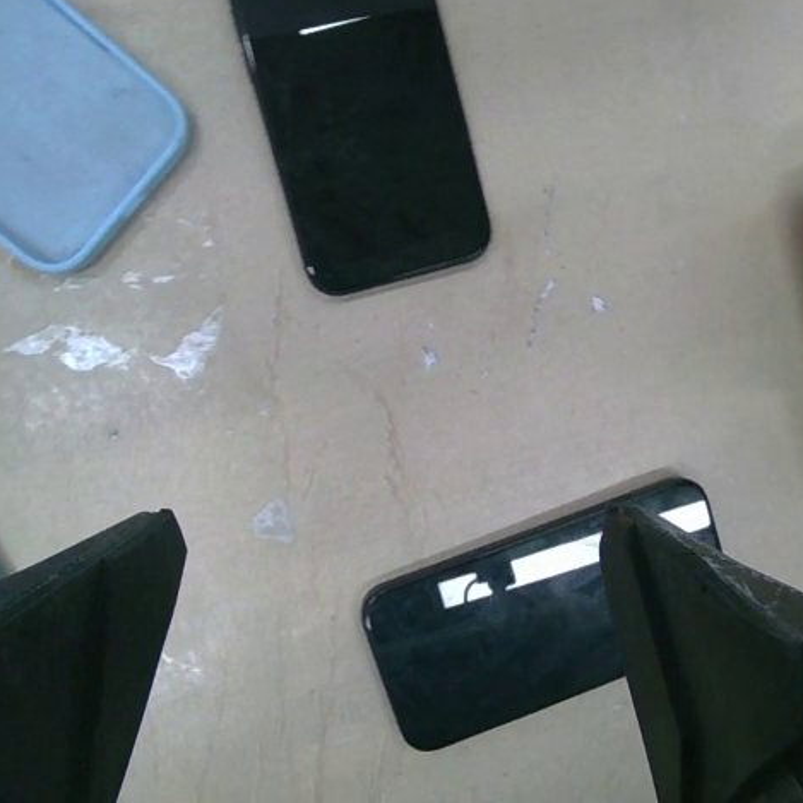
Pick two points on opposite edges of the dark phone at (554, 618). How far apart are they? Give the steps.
Physical span ≈ 7.1 cm
Opposite edges: (523, 533), (582, 691)
Span in pixels = √((582 − 523)² + (691 − 533)²) = 169 px
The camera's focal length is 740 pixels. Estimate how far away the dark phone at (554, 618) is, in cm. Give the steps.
Depth = focal length × physical span ÷ span in pixels = 740 × 7.1 ÷ 169 = 31.1 cm
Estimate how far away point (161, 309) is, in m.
0.26
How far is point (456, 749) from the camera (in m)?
0.30
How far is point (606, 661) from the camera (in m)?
0.30
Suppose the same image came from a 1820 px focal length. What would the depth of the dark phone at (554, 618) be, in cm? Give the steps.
Depth = focal length × physical span ÷ span in pixels = 1820 × 7.1 ÷ 169 = 76.5 cm
